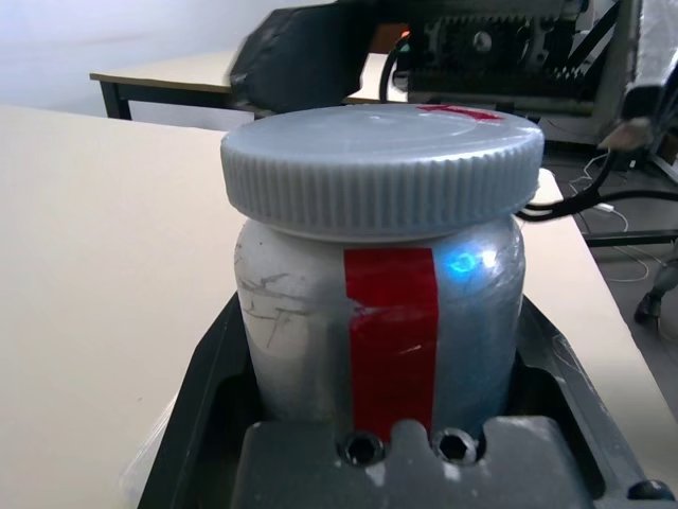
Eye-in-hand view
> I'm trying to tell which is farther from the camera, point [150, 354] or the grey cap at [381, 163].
point [150, 354]
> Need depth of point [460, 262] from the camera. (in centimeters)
6.9 cm
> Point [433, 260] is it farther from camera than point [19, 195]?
no
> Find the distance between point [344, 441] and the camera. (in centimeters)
6.3 cm
